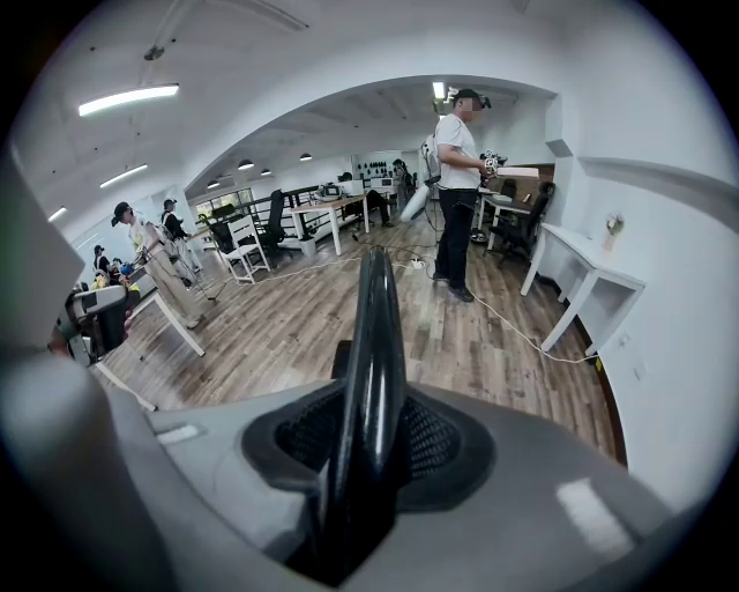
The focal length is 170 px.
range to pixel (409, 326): 1.39 metres
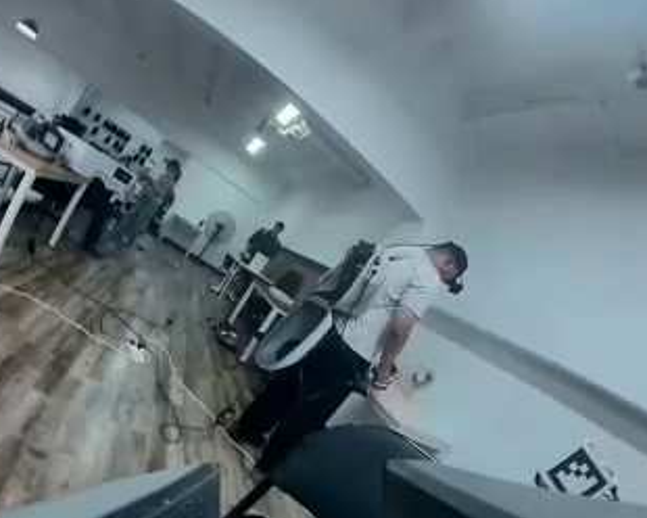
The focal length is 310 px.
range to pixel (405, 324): 1.56 metres
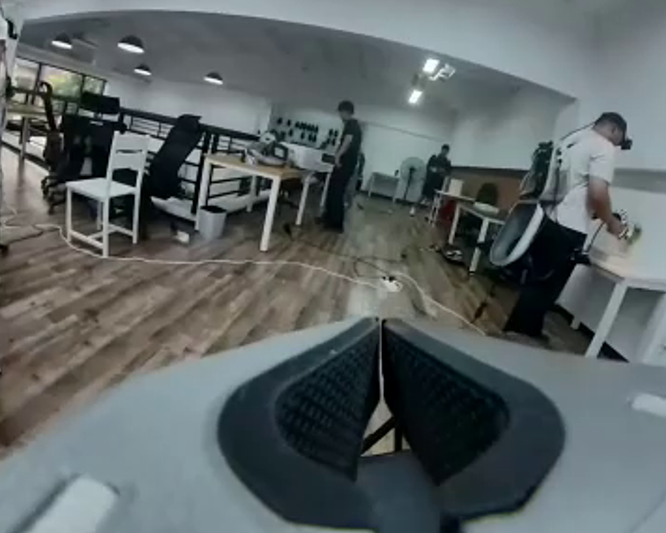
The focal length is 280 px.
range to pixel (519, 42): 1.76 metres
